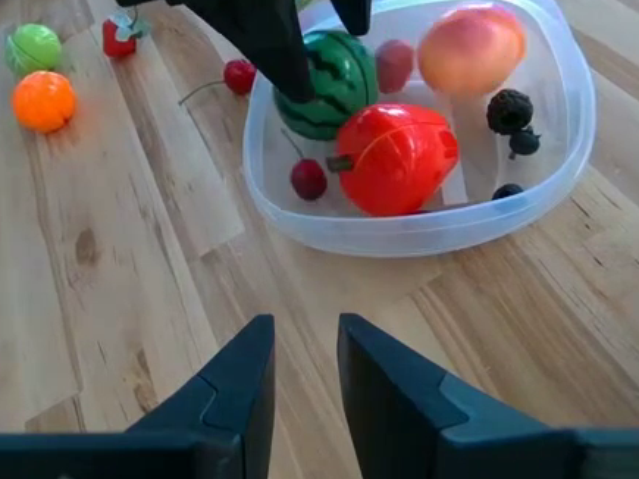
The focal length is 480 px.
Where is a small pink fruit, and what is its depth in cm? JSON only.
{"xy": [395, 52], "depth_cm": 30.0}
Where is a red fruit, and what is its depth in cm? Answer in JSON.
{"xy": [307, 175], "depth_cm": 29.1}
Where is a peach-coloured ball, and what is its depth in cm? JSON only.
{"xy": [470, 52], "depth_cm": 25.4}
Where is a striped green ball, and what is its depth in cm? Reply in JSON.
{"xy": [343, 74], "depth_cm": 26.3}
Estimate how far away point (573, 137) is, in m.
0.257
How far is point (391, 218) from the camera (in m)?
0.245
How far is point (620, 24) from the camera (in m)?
0.287
